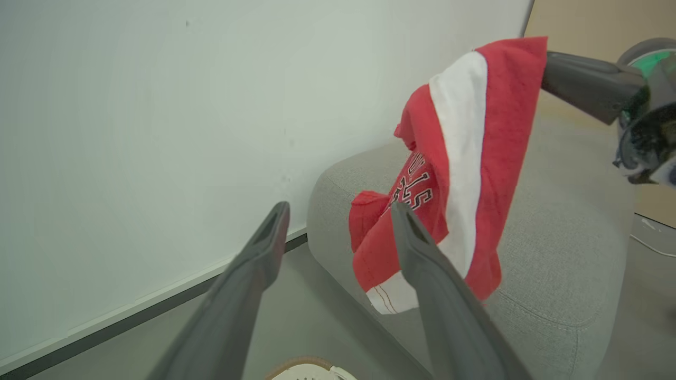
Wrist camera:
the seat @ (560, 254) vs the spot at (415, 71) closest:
the seat @ (560, 254)
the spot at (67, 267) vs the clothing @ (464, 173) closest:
the clothing @ (464, 173)
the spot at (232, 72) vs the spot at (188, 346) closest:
the spot at (188, 346)
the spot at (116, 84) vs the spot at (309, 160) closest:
the spot at (116, 84)
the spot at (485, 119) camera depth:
7 inches
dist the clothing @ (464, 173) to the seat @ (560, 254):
12 inches
